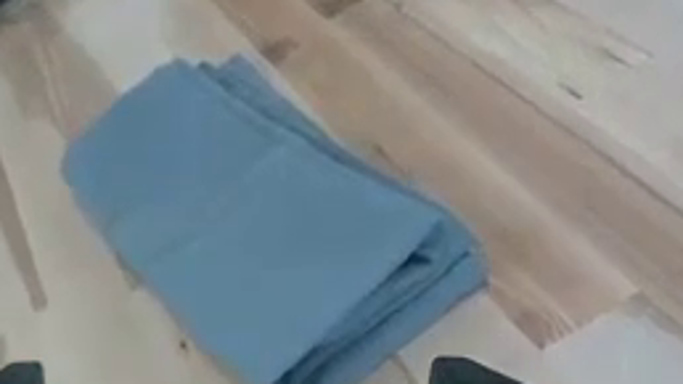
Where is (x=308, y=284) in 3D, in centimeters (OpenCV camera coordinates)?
(-1.5, 3.8, 36.0)

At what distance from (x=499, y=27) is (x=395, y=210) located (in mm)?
159

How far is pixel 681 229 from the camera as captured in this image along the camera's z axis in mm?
364

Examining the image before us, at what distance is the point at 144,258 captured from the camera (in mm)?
425

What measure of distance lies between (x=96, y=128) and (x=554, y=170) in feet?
0.820

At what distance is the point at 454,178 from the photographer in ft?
1.368

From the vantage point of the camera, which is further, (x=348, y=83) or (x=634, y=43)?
(x=348, y=83)

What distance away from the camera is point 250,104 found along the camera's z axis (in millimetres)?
480

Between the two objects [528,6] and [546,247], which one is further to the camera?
[528,6]

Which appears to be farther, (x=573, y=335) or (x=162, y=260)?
(x=162, y=260)

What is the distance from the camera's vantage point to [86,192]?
471 mm

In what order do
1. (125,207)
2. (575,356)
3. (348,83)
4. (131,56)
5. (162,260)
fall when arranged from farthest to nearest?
(131,56)
(348,83)
(125,207)
(162,260)
(575,356)

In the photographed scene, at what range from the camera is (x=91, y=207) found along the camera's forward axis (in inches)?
18.31

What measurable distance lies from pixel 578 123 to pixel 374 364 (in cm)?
14.9

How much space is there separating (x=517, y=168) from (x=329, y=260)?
0.101 m

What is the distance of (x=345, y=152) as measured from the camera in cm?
43.7

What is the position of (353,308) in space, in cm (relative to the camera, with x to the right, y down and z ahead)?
(0.3, 4.6, 34.5)

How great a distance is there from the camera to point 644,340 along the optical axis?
1.100 ft

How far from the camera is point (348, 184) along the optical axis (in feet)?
1.284

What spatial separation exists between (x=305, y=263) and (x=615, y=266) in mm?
120

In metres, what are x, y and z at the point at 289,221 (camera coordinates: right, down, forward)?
(-0.025, 0.013, 0.394)

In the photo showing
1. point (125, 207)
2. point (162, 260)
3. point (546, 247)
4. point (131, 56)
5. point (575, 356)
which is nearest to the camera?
point (575, 356)

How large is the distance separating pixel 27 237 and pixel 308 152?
18.3 cm
